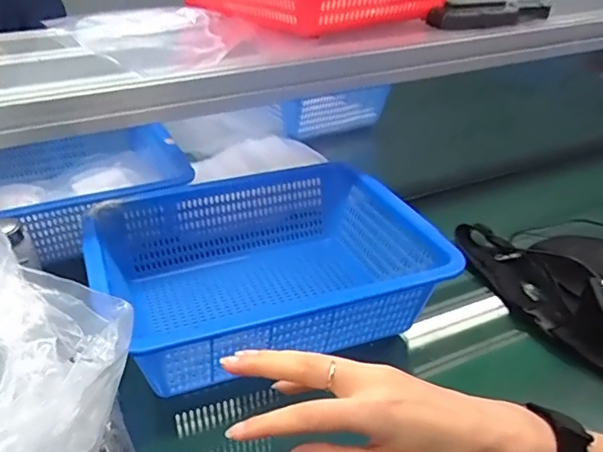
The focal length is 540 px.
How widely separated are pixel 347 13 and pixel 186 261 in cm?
38.2

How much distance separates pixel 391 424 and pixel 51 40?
64.4 cm

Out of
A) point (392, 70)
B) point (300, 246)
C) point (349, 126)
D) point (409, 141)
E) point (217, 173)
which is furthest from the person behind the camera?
point (409, 141)

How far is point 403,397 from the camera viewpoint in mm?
297

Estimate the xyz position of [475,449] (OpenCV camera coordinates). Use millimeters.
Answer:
(95, 123, 292)

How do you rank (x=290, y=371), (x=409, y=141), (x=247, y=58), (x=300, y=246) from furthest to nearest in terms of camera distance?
(x=409, y=141), (x=300, y=246), (x=247, y=58), (x=290, y=371)

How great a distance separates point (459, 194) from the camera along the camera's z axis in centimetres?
103.6

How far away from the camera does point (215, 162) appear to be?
3.355 ft

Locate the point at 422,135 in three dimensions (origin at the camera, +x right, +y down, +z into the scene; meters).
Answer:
(0.295, -0.220, 1.376)

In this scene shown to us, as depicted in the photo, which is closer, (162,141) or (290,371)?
(290,371)

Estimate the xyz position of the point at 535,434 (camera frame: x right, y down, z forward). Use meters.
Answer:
(0.133, 0.119, 0.307)

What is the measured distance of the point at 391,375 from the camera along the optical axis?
0.309 meters

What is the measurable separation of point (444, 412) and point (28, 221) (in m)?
0.623

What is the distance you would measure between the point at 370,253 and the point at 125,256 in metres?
0.335

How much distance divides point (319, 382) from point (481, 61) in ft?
1.735

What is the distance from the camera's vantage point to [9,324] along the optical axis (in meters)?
0.259

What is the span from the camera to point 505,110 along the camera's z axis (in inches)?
52.90

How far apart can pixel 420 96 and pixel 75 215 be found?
0.766 meters

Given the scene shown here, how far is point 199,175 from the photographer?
1.035 metres

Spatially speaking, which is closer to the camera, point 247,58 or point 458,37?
point 247,58

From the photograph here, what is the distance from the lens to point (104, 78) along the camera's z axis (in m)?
0.514

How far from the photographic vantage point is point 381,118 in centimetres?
122.4

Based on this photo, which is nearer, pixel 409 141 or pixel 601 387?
pixel 601 387
